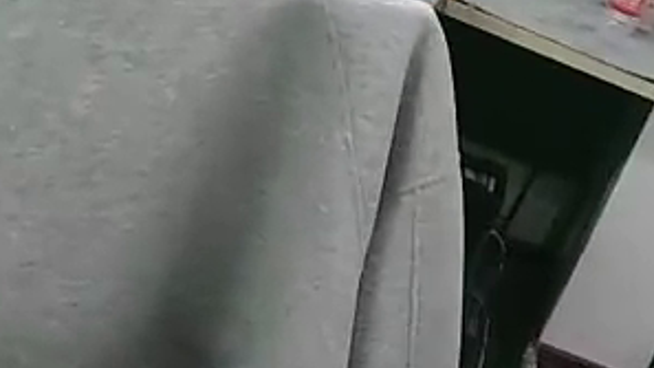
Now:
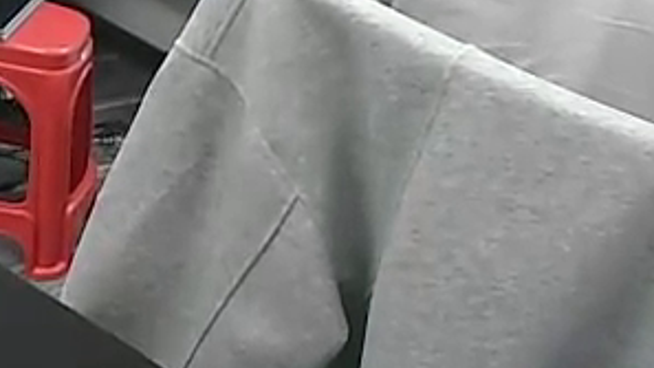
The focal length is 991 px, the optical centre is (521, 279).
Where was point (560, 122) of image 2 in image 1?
out of view
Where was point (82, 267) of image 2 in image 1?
out of view
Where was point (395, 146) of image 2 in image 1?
out of view
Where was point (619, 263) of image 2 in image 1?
[238, 108]
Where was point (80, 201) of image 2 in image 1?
out of view
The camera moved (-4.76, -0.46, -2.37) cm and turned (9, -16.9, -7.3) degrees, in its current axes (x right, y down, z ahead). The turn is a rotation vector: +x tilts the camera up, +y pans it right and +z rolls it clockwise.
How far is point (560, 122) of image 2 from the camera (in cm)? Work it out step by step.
Match in image 1: out of view, so can't triangulate
Depth by eye ≈ 67.2 cm
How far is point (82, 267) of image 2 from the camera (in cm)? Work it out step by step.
Match in image 1: out of view, so can't triangulate
Depth by eye ≈ 83.8 cm
